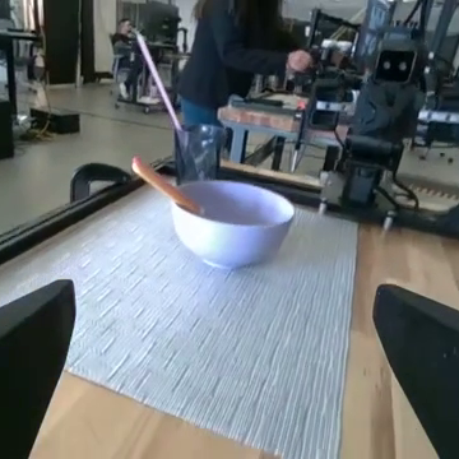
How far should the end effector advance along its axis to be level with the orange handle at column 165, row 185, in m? 0.404 m ahead.
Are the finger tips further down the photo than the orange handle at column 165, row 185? Yes.
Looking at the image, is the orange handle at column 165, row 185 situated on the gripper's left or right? Left, I think.
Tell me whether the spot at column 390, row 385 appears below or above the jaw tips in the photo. In the photo, the spot at column 390, row 385 is below the jaw tips.
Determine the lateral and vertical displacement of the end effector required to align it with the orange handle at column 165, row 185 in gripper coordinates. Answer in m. It's 0.050 m left and 0.064 m down in the gripper's frame.
